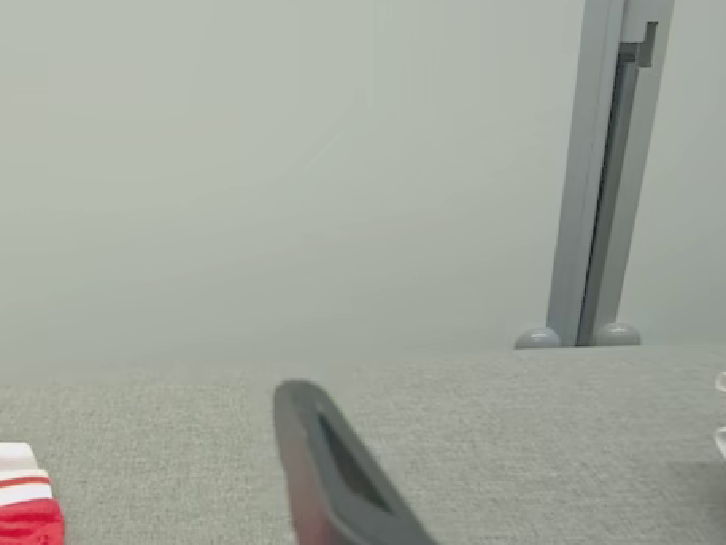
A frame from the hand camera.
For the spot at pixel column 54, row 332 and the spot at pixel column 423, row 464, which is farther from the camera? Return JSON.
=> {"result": "spot at pixel column 54, row 332"}
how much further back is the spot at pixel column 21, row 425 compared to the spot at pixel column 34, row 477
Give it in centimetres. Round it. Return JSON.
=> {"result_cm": 8}
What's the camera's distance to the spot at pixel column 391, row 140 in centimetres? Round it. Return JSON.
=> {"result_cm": 69}
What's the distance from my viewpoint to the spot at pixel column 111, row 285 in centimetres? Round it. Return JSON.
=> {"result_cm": 71}
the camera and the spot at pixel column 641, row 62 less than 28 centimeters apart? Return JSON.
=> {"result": false}
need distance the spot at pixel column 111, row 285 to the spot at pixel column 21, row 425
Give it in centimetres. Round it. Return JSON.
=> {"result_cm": 35}
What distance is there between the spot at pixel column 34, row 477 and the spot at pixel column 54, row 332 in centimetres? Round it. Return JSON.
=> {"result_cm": 45}
